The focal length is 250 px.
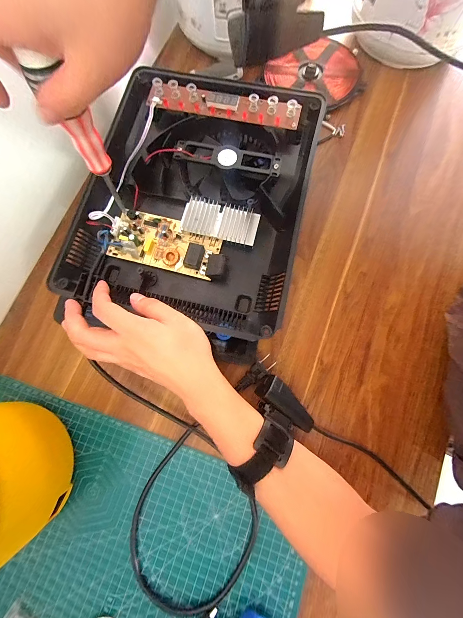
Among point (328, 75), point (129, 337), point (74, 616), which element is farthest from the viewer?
point (328, 75)

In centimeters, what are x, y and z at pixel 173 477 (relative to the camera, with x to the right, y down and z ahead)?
(-7.1, 20.7, 31.0)

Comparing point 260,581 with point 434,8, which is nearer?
point 260,581

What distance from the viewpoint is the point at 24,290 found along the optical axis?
374 mm

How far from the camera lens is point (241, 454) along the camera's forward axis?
0.24 meters

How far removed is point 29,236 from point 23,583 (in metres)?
0.43

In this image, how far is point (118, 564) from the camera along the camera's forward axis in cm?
29.3

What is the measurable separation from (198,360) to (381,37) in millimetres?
554

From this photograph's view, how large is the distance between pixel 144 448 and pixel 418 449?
0.34 m

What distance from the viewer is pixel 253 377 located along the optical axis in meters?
0.32

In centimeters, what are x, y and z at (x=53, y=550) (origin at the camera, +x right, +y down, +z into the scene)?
(-21.0, 28.6, 30.0)

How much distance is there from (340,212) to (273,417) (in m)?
0.30

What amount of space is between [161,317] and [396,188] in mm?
395

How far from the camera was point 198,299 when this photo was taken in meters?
0.33

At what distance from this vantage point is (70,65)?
0.545ft

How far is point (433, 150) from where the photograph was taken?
1.307ft

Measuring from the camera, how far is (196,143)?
0.34 meters

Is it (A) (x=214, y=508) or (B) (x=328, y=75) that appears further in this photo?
(B) (x=328, y=75)

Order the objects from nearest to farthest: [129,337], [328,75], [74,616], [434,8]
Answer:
[129,337], [74,616], [434,8], [328,75]

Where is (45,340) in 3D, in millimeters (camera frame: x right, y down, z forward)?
(-263, 44, 358)

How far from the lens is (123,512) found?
30.7 centimetres

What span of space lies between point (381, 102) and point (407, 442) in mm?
508
